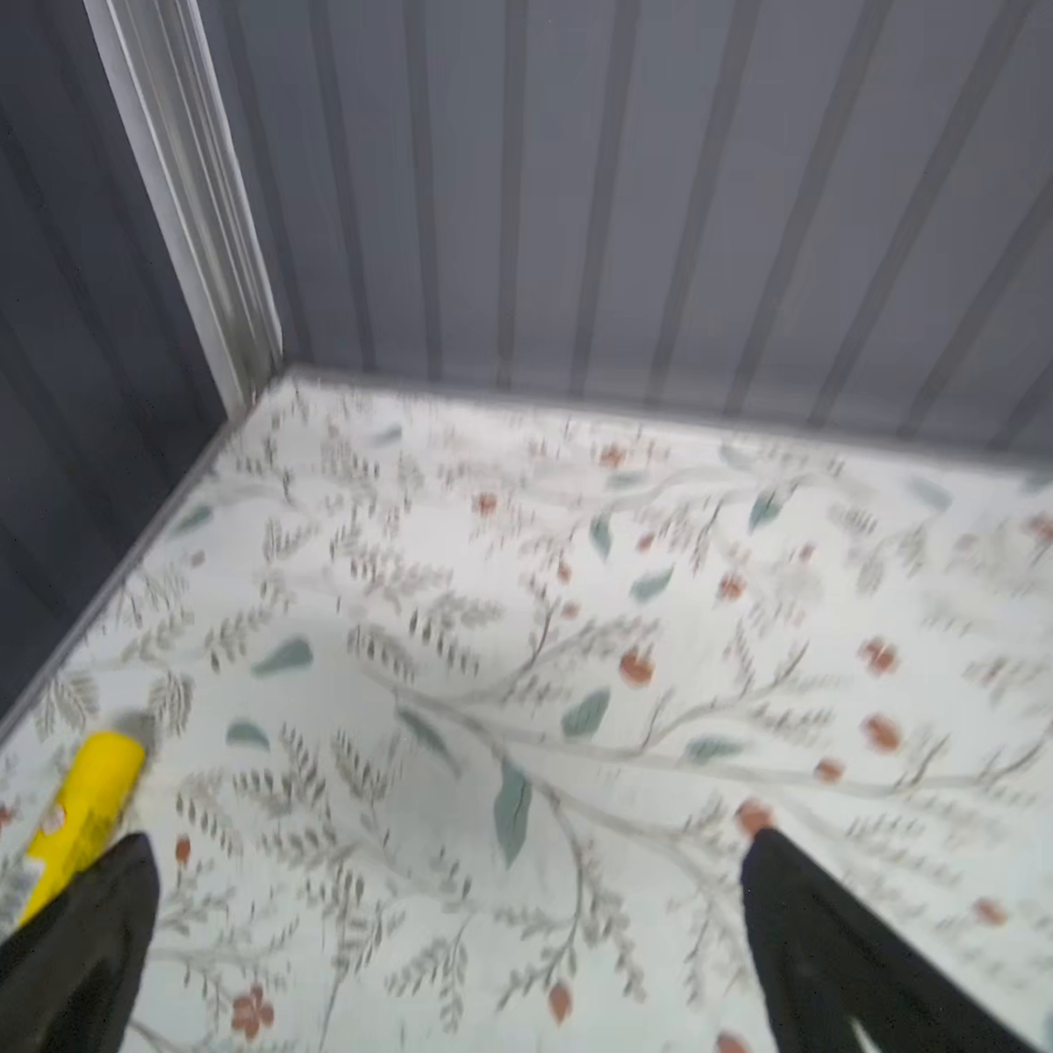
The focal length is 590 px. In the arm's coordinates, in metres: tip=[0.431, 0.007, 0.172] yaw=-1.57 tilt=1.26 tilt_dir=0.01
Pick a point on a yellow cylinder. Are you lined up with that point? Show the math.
Yellow cylinder: at (89, 800)
Where the gripper would land if lowered vertically: (460, 1028)
Gap right in the image: about -0.145 m
Gap up in the image: about 0.067 m
Image right, in the arm's axes = (cos(yaw), sin(yaw)) = (cos(-1.57), sin(-1.57)) = (0.001, -1.000)
Image up, in the arm's axes = (-sin(yaw), cos(yaw)) = (1.000, 0.001)
Move = gap right * image right + gap up * image up = -0.145 * (0.001, -1.000) + 0.067 * (1.000, 0.001) = (0.067, 0.145) m
New position = tip + move = (0.431, 0.007) + (0.067, 0.145) = (0.498, 0.152) m
Distance to move = sqrt(0.067^2 + 0.145^2) = 0.160 m
Lined up (within 0.02 m)? 0.160 >= 0.02, so no
